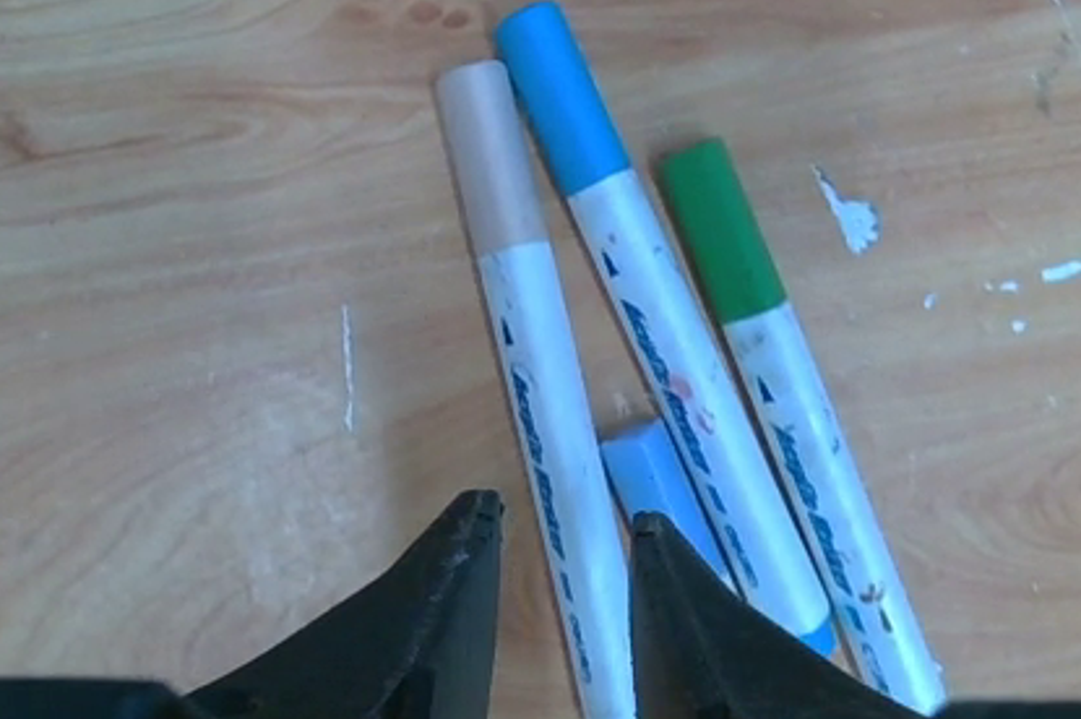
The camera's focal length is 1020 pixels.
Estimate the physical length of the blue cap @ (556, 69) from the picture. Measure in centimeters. Approx. 3.1 cm
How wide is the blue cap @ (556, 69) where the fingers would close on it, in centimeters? Approx. 1.2 cm
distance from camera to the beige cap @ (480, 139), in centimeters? Approx. 16.8 cm
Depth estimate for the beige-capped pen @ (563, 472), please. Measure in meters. Approx. 0.173 m
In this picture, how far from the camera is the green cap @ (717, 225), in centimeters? Approx. 17.3 cm
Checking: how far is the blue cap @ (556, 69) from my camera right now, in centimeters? Approx. 16.6 cm
